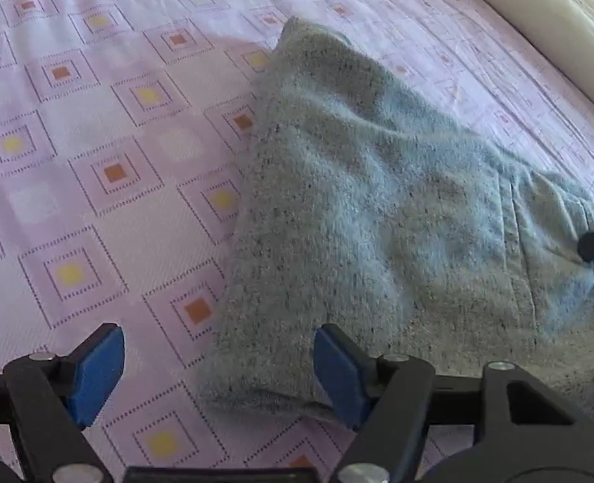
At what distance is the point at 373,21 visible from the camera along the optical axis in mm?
424

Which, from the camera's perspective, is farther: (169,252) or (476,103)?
(476,103)

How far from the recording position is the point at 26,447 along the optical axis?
6.1 cm

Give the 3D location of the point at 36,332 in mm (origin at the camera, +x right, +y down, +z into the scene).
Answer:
(-106, 39, 177)

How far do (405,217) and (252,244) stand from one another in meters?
0.080

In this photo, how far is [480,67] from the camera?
46.7 centimetres

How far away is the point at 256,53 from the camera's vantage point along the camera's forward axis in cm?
32.4

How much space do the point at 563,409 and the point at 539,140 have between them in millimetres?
412

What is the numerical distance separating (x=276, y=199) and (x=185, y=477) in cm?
16.1

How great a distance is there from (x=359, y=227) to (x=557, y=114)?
1.355 feet

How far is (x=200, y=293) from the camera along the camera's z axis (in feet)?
0.700

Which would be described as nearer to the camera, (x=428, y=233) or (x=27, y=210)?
(x=27, y=210)

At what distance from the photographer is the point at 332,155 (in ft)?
0.775

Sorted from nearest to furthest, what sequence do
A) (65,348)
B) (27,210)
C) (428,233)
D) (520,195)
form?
(65,348) < (27,210) < (428,233) < (520,195)

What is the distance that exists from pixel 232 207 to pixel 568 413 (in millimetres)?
194

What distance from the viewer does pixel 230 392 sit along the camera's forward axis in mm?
175

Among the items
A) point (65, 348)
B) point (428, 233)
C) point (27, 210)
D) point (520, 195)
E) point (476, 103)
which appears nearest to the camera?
point (65, 348)

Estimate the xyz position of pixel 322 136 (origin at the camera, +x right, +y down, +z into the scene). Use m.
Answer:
(0.014, -0.052, 0.240)

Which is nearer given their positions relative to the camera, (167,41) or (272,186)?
(272,186)

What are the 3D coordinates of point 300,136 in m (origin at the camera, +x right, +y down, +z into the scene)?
(0.002, -0.051, 0.237)

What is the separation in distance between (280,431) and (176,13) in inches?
11.32

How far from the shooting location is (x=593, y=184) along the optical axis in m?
0.421

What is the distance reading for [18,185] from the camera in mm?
206
